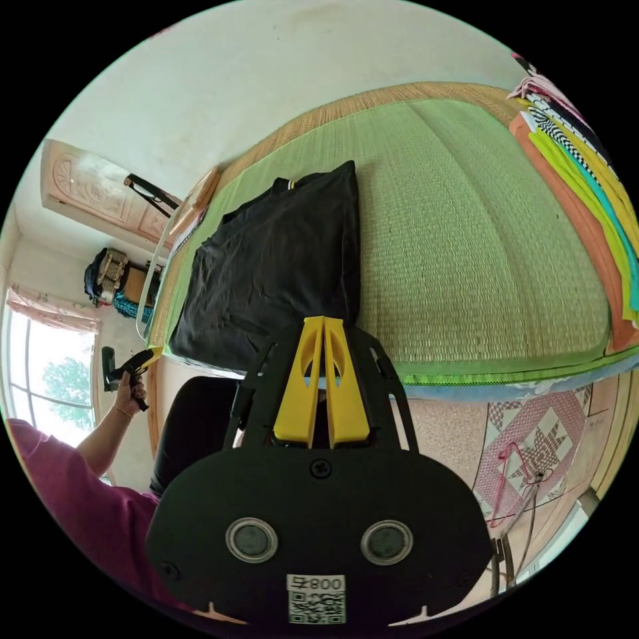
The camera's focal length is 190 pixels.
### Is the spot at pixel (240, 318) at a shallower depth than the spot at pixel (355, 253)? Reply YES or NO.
NO.

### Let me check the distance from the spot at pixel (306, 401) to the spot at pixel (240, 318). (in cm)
31.2 centimeters.

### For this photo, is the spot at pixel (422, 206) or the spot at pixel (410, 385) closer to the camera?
The spot at pixel (410, 385).

